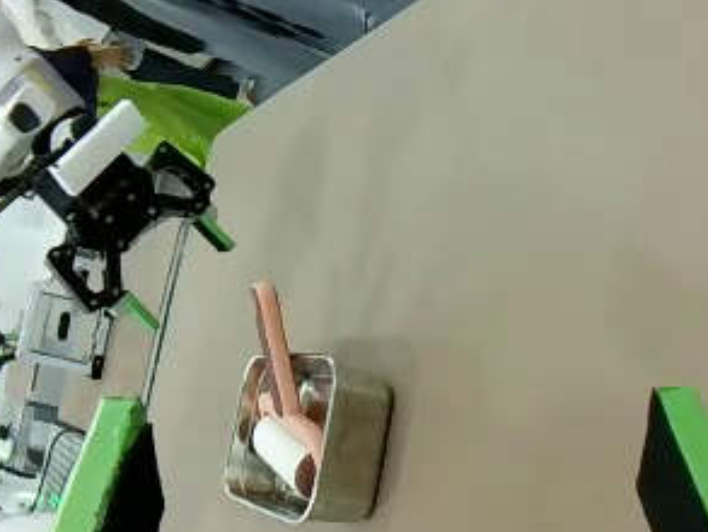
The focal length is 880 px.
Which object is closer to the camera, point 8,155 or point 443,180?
point 8,155

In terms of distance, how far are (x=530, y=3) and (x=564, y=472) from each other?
0.354m

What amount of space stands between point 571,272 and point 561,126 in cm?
10.4

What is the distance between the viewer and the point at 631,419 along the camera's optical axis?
43.5cm

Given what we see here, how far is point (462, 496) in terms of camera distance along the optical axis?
1.790ft

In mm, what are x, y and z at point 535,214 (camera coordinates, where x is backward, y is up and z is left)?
(-561, 33, -118)

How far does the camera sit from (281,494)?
74.0 centimetres

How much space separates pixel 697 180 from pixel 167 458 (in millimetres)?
813

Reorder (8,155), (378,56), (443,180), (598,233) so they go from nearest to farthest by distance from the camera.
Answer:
(598,233) → (8,155) → (443,180) → (378,56)

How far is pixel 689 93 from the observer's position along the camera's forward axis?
1.509 feet

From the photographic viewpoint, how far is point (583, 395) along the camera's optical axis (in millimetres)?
476

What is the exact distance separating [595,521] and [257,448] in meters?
0.362

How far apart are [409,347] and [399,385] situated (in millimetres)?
30

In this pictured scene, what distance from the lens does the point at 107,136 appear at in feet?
1.959

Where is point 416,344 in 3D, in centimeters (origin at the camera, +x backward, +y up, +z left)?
(-64.6, -5.8, -4.6)

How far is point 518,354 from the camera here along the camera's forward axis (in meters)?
0.537

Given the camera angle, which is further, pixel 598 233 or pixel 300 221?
pixel 300 221

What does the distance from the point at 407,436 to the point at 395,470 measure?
0.027 m

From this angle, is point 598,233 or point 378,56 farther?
point 378,56

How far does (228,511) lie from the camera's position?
86.6cm

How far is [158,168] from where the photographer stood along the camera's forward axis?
69.0 cm

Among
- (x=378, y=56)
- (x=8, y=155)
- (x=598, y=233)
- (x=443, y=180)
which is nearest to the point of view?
(x=598, y=233)

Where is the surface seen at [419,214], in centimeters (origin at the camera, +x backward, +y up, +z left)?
(-69.3, 4.1, -5.2)
